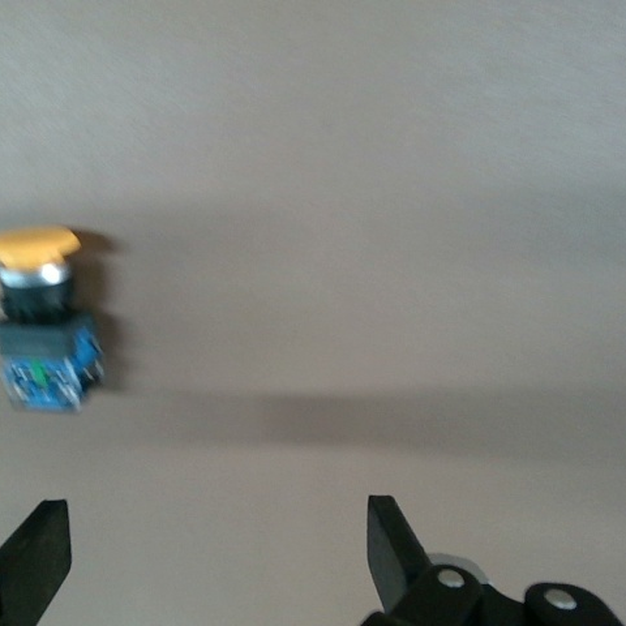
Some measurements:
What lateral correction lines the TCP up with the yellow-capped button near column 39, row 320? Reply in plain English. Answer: For the fingers to line up with the yellow-capped button near column 39, row 320, the hand should shift 8.1cm left.
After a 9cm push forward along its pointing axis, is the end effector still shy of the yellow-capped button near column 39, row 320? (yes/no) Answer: no
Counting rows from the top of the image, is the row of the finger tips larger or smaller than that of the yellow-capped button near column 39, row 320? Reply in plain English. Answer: The row number is larger for the finger tips.
